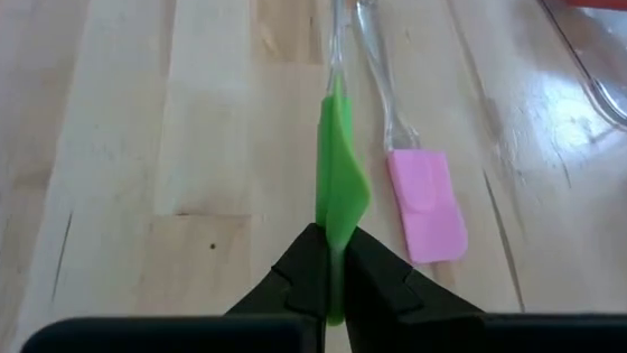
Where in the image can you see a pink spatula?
(426, 214)

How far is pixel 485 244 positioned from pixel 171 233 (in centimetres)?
15.7

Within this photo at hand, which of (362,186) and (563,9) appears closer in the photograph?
(362,186)

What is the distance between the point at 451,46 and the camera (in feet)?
0.812

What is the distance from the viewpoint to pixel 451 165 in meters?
0.208

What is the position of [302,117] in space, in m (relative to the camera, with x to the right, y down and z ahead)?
(-0.006, -0.033, 0.202)

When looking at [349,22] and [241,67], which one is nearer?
[241,67]

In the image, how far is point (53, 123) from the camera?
172mm

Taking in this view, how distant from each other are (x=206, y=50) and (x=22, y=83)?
0.092m

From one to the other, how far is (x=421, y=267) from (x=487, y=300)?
0.120ft

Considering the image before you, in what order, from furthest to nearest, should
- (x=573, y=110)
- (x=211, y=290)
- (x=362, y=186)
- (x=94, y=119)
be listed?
1. (x=573, y=110)
2. (x=94, y=119)
3. (x=211, y=290)
4. (x=362, y=186)

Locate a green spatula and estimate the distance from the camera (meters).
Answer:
[339, 194], 0.095 meters

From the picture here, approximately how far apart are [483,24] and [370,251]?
243mm

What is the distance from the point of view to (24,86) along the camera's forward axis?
177mm

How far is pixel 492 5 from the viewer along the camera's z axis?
27.3 cm

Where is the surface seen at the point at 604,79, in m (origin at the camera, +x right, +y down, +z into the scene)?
(0.207, -0.069, 0.263)

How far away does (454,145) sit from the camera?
0.214 meters

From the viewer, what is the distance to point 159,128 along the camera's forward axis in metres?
0.182

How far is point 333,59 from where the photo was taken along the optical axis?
0.730 ft
